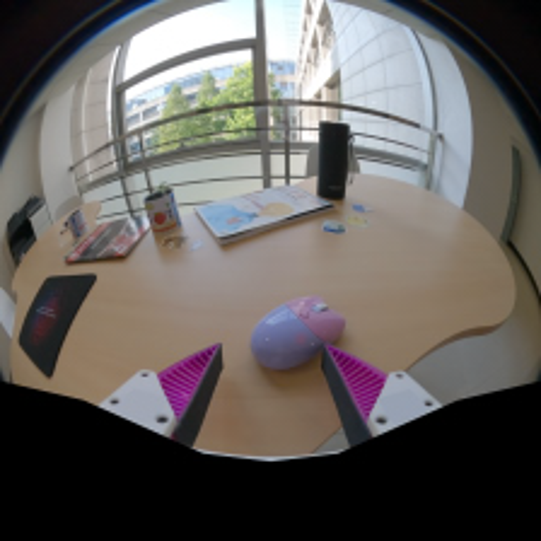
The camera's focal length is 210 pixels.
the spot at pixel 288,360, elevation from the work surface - 22 mm
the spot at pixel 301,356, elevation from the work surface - 23 mm
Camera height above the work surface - 197 mm
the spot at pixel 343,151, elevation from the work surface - 137 mm
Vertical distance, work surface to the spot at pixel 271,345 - 32 mm
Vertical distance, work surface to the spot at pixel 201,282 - 0 mm
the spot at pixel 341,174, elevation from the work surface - 74 mm
